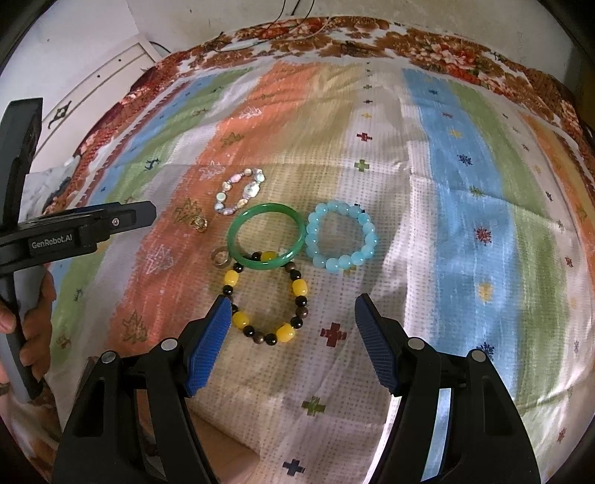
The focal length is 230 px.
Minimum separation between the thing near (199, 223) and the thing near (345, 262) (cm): 11.0 centimeters
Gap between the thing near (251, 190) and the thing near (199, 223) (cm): 1.5 centimeters
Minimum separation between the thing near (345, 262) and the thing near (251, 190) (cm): 6.7 centimeters
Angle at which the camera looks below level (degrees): 61 degrees
